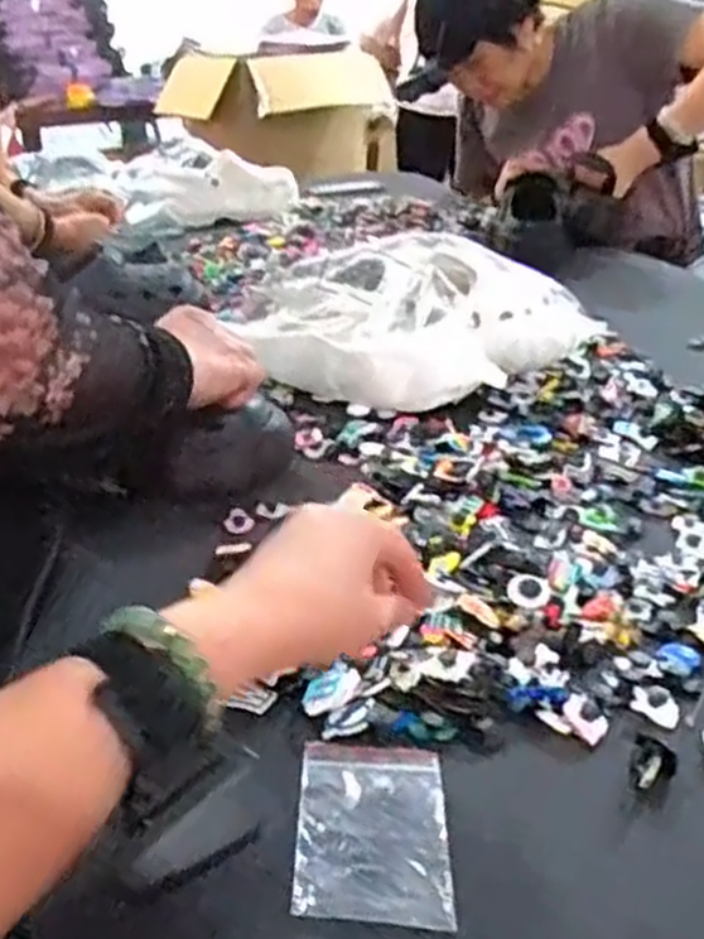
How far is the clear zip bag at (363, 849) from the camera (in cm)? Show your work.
Edge pixels: (373, 746), (373, 923)
True span ≈ 8.6 cm
Apparent span = 923 − 746 = 177 px
Focal length ≈ 960 px
Depth = focal length × true span ÷ apparent span = 960 × 8.6 ÷ 177 = 46.6 cm
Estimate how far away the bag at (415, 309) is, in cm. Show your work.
Edge pixels: (267, 377), (564, 287)
True span ≈ 31.7 cm
Apparent span = √((564 − 267)² + (377 − 287)²) = 310 px
Depth = focal length × true span ÷ apparent span = 960 × 31.7 ÷ 310 = 98.2 cm
